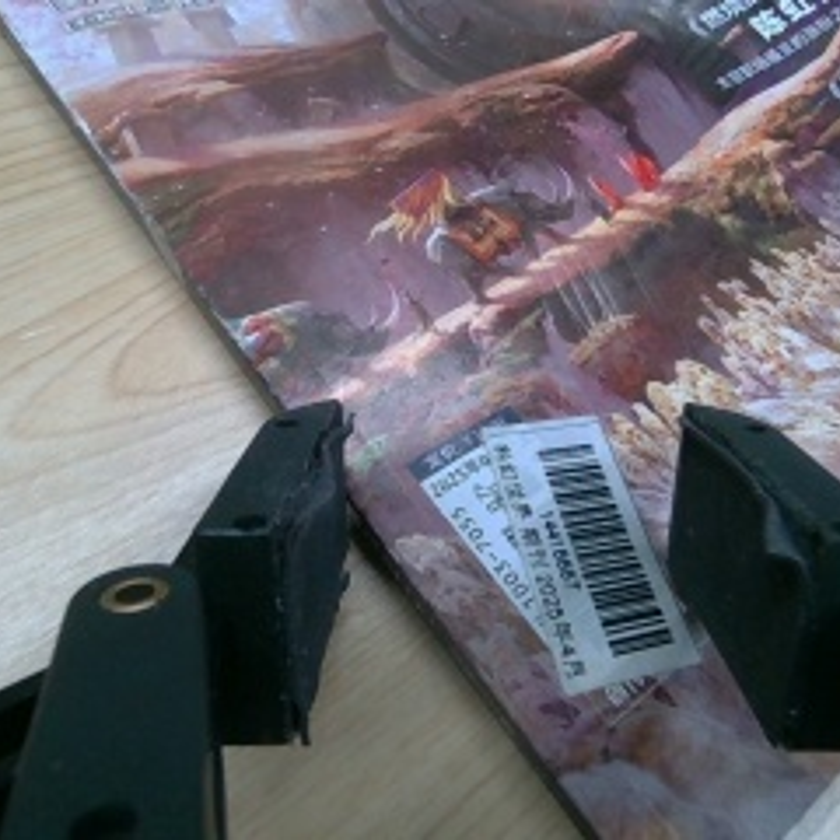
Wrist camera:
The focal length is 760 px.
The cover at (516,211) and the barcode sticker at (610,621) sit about 3 inches from each other.
